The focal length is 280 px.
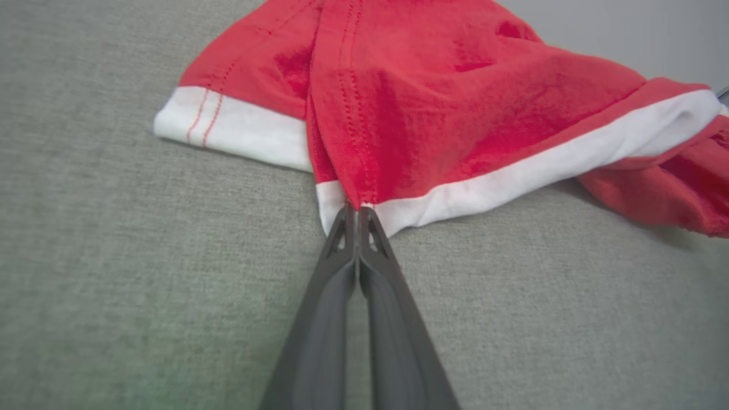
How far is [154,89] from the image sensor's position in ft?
0.368

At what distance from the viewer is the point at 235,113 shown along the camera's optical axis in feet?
0.354

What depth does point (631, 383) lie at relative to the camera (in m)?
0.111

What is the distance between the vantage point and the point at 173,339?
7.6cm

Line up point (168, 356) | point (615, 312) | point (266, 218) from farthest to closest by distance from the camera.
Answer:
1. point (615, 312)
2. point (266, 218)
3. point (168, 356)

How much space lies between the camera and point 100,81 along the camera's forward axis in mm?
107

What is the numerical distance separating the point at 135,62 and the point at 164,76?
14 mm

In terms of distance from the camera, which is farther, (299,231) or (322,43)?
(322,43)

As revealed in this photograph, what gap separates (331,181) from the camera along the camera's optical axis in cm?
11.2

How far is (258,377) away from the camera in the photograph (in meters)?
0.077

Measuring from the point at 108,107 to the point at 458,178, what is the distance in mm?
141

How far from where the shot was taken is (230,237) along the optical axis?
3.64 inches

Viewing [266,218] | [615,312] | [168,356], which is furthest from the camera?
[615,312]

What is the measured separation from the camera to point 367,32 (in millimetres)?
141

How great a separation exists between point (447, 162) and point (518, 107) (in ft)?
0.134

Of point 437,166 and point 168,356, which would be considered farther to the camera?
point 437,166

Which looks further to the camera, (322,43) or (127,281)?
(322,43)

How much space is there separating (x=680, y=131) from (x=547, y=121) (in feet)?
0.248

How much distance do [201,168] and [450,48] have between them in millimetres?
128

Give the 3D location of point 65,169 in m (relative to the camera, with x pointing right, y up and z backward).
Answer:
(-0.097, 0.008, -0.087)

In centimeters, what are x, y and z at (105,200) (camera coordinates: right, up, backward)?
(-8.2, -0.2, -8.6)

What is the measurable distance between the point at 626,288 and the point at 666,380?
0.137ft

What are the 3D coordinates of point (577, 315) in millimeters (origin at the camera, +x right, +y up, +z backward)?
(92, -52, -119)
